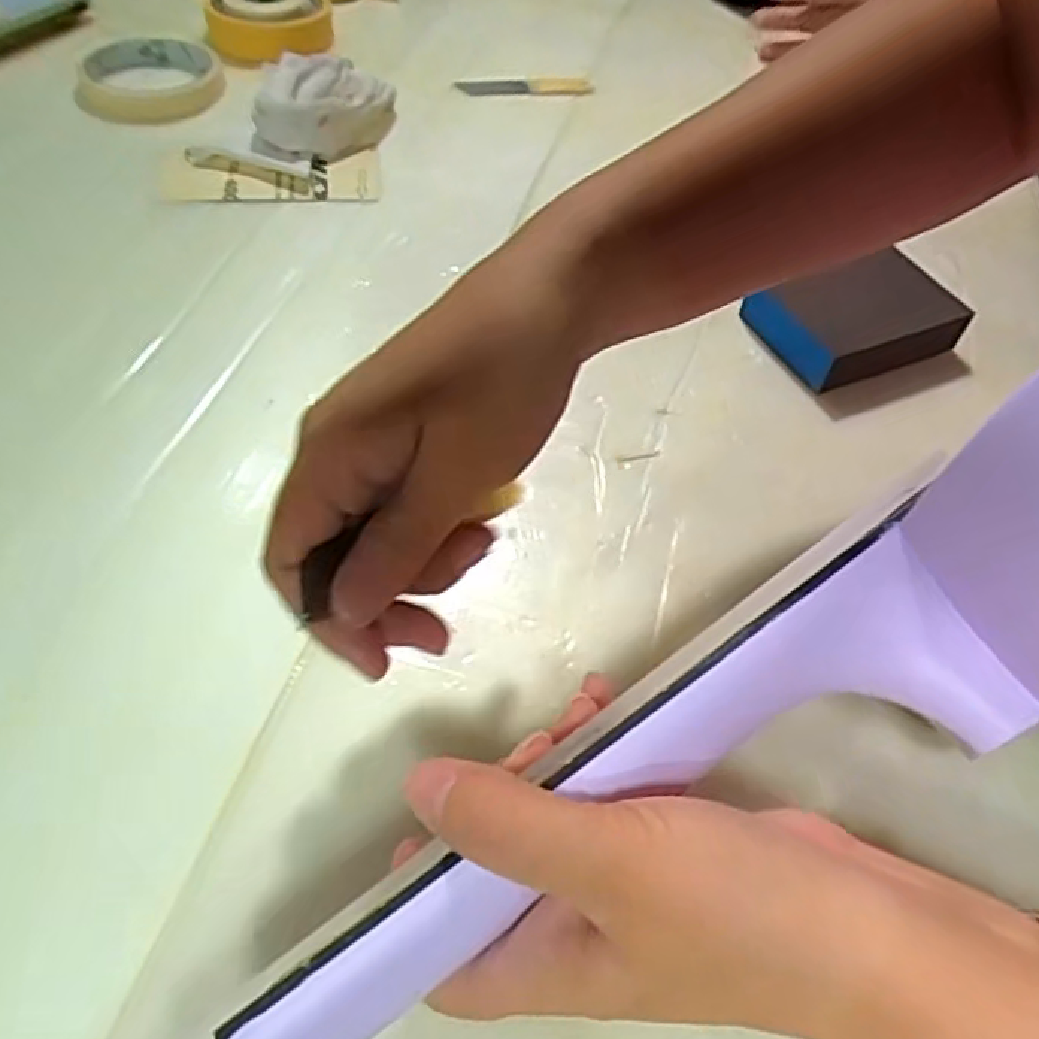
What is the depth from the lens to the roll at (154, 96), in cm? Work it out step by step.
Opposite edges: (77, 81), (225, 81)
True span across the view ≈ 9.8 cm
Span in pixels = 225 - 77 = 148 px
Focal length ≈ 860 px
Distance = focal length × true span / span in pixels = 860 × 9.8 / 148 = 56.9 cm
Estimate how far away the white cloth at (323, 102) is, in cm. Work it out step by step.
Opposite edges: (251, 111), (394, 111)
True span across the view ≈ 9.2 cm
Span in pixels = 394 - 251 = 143 px
Distance = focal length × true span / span in pixels = 860 × 9.2 / 143 = 55.3 cm
